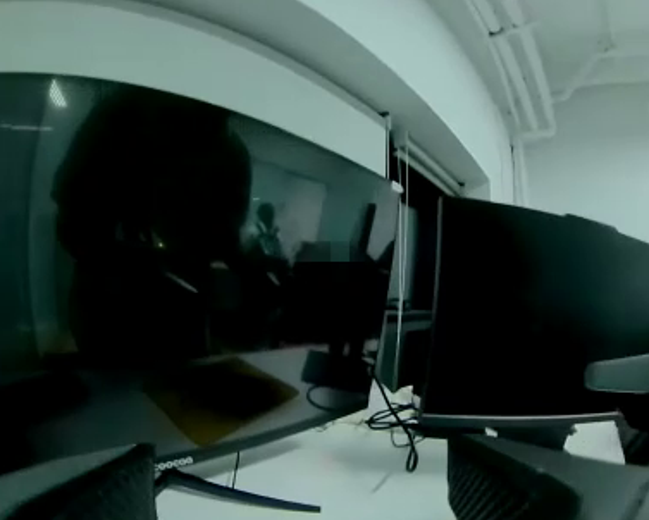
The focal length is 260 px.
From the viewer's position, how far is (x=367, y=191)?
1.140 ft

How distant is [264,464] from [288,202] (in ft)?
1.27

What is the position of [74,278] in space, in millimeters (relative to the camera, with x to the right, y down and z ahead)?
(-180, 3, 142)

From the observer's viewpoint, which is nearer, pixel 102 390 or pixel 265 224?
pixel 102 390

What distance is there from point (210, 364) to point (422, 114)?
114.8cm

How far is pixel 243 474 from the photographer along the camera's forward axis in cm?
28.8

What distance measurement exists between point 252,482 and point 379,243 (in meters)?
0.39

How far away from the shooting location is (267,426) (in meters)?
0.26

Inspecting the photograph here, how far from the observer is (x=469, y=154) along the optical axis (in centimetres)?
123.3

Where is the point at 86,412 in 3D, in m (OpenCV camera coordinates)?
(-0.195, 0.115, 0.137)

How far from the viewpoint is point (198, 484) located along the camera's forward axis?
8.88 inches

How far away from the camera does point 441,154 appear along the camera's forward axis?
126.2 cm

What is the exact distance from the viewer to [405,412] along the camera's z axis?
1.635ft

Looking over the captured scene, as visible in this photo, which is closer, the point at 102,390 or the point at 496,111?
the point at 102,390

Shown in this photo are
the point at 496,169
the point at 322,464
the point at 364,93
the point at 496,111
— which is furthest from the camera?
the point at 496,111

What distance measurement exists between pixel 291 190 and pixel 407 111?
0.94m

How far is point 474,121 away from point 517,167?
1.28 meters

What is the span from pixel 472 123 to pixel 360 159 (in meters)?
0.99

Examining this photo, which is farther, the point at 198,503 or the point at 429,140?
the point at 429,140

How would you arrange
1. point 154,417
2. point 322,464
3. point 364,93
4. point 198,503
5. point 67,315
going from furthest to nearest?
point 364,93 → point 322,464 → point 198,503 → point 154,417 → point 67,315

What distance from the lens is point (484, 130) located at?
5.174 feet

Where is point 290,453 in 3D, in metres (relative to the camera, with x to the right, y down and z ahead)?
(-0.054, 0.325, 0.357)

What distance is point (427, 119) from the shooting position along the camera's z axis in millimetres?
1022
